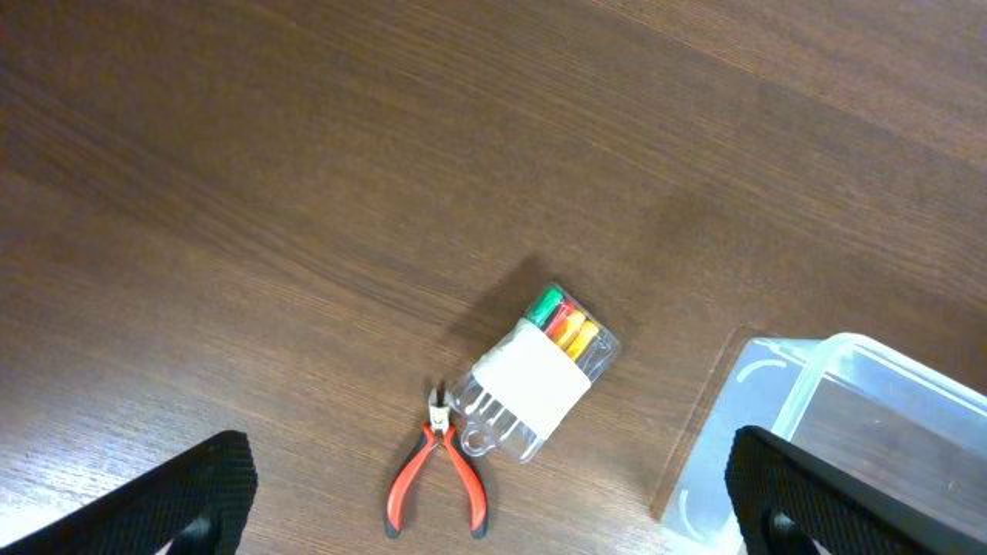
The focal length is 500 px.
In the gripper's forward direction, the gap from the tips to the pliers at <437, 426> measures 20.0 cm.
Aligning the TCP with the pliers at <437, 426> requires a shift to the left.
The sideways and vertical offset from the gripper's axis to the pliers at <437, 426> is 4.1 cm to the left and 17.6 cm down.
